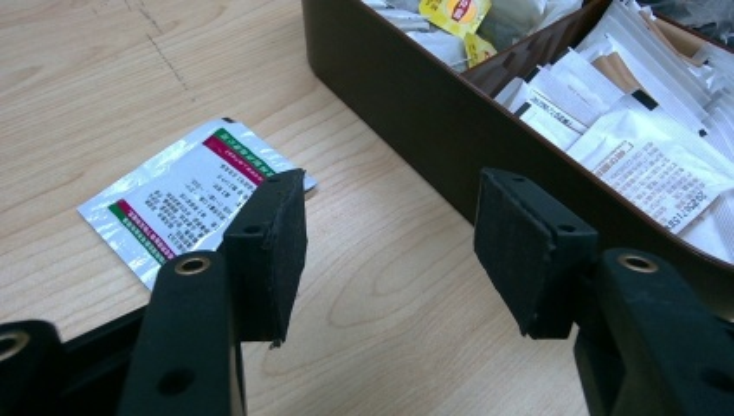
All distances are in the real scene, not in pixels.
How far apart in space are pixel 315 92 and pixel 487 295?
143 mm

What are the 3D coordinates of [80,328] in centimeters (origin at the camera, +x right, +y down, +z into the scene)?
(-10.9, 4.6, 14.2)

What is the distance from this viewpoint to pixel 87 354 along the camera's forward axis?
2.50 inches

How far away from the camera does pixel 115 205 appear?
16.8cm

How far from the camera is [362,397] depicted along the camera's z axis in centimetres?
13.3

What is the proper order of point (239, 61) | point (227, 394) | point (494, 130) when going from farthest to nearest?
point (239, 61)
point (494, 130)
point (227, 394)

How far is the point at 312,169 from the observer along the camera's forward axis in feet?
0.61

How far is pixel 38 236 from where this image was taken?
162 mm

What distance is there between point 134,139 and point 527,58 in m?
0.20

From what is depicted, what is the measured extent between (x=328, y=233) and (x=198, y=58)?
0.484ft

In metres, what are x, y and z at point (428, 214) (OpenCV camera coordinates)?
(0.029, 0.003, 0.175)

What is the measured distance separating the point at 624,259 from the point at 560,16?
16.2 cm

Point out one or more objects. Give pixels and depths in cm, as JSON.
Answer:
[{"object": "loose sachet", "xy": [186, 203], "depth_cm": 16.6}]

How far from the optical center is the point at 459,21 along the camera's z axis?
0.19 metres

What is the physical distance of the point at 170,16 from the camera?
0.25 metres

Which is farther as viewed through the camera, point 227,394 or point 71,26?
point 71,26

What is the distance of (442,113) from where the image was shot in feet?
0.48

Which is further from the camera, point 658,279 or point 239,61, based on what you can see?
point 239,61
